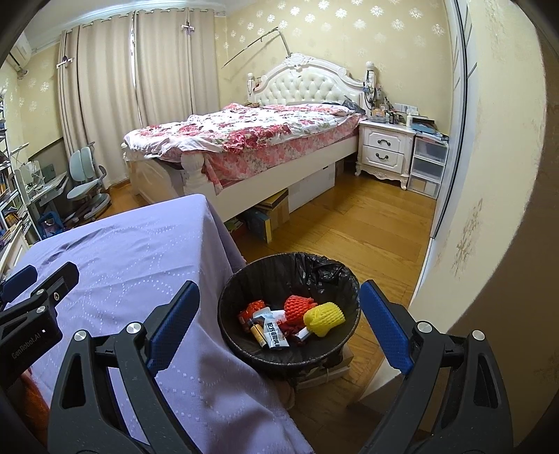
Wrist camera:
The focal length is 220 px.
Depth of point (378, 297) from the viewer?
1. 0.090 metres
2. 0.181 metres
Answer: 1
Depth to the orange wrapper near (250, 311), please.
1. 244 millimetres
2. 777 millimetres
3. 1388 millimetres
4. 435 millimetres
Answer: 4
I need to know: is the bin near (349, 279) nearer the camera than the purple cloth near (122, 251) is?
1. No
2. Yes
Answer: 1
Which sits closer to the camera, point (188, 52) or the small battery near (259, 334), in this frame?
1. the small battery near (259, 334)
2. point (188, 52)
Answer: 1
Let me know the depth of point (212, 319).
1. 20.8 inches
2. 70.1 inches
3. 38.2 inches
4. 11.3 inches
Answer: 4
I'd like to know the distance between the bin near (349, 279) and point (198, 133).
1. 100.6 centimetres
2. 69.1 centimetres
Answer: 1
